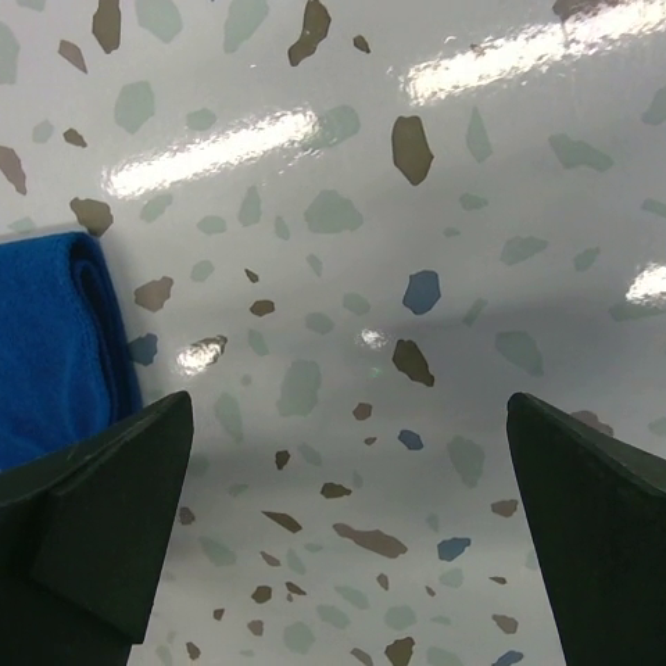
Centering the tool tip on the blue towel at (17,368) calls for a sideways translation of 0.144 metres left.
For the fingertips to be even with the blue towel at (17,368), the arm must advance 0.059 metres.
